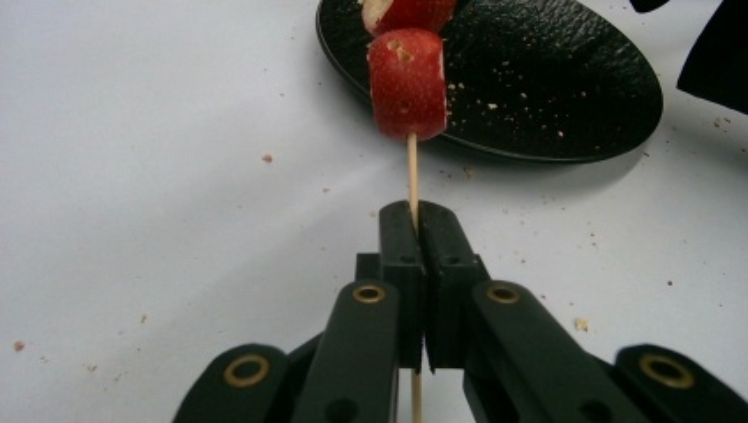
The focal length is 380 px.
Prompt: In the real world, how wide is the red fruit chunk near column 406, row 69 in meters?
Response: Roughly 0.018 metres

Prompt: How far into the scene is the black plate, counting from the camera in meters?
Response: Roughly 0.228 metres

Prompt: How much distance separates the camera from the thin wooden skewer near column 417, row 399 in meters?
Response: Roughly 0.089 metres

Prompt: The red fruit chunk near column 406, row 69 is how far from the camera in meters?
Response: Roughly 0.093 metres

